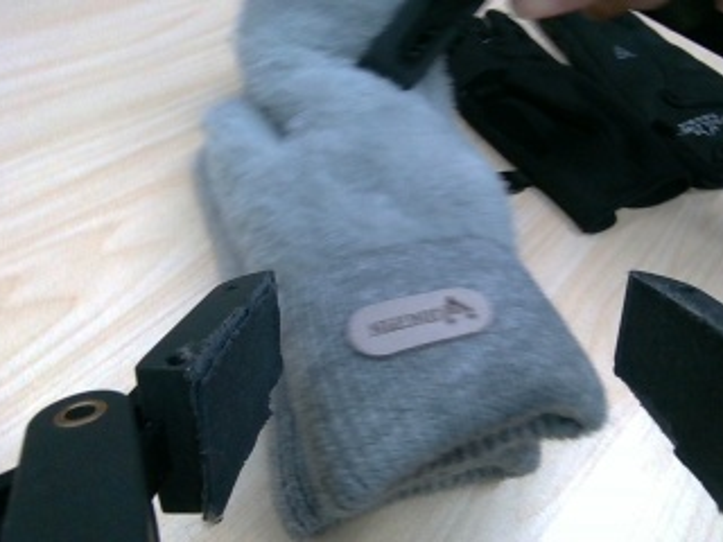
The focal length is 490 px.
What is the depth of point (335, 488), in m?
0.121
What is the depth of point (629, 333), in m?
0.098
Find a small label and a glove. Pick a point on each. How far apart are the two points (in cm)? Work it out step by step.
Small label: at (401, 324), depth ≈ 13.8 cm
Glove: at (437, 371), depth ≈ 13.0 cm
Offset across the image ≈ 1.5 cm
Depth offset = 13.8 - 13.0 = 0.8 cm
Total distance = sqrt(offset across the image^2 + depth offset^2) = sqrt(1.5^2 + 0.8^2) = 1.7 cm
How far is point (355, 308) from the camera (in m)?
0.143
